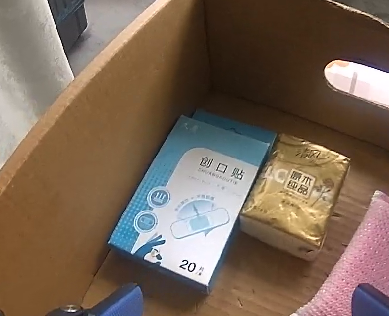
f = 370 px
Let me know the depth of the gold tissue pack near <296, 198>. Round it. Spell it out.
Twenty-three centimetres
Estimate how far the cardboard box near <56, 142> lies from the blue plaster carton near <189, 196> in the physical scene. Round it. Spell it out.
Ten centimetres
Estimate depth: pixel <387, 73>. Round it. Spell it out.
Twenty-three centimetres
Let me know the depth of the blue plaster carton near <189, 196>. Round it. Spell it out.
Twenty-four centimetres
How far back from the lens is pixel <286, 84>? Round it. Spell it out.
Twenty-eight centimetres
Let me know the depth of the cardboard box near <56, 142>. Round it. Spell it out.
Seventeen centimetres
Checking: how far is pixel <229, 185> from my camera right now? Round it. Spell it out.
Twenty-four centimetres
